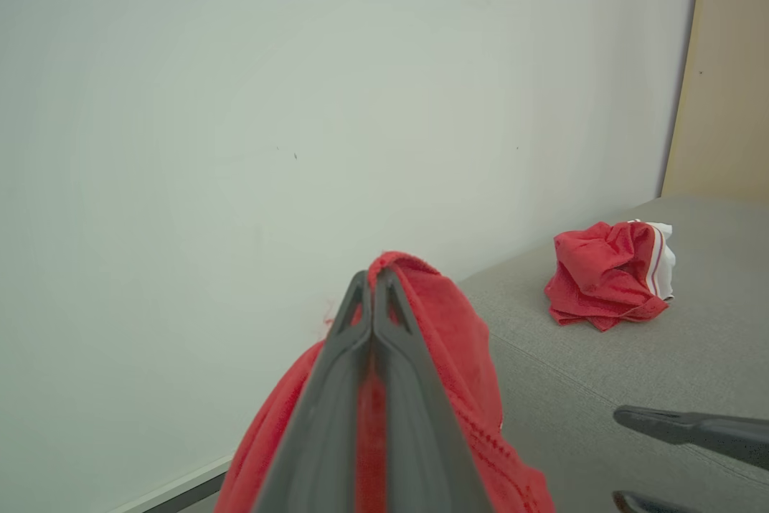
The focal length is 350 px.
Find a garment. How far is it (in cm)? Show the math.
Pixel: (609, 285)
Opposite edges: (607, 225), (612, 326)
Size in pixels = sqrt((612 - 607)^2 + (326 - 225)^2) = 101 px
Physical size ≈ 14.5 cm
Depth = focal length * physical size / size in pixels = 350 * 14.5 / 101 = 50.2 cm
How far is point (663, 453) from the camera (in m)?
0.35
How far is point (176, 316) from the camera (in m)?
0.54
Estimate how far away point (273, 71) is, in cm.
51.4
